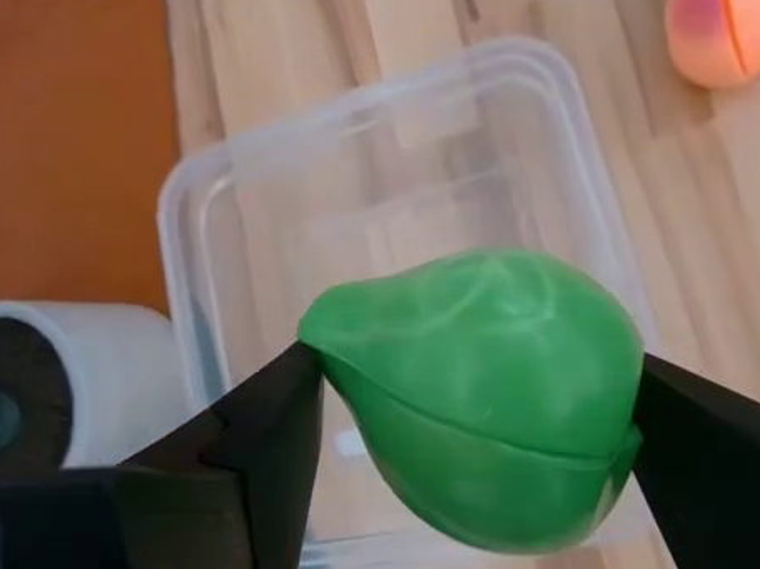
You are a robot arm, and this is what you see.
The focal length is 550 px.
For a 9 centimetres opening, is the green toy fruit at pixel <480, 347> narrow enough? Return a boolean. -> true
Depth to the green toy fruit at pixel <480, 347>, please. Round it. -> about 8 centimetres
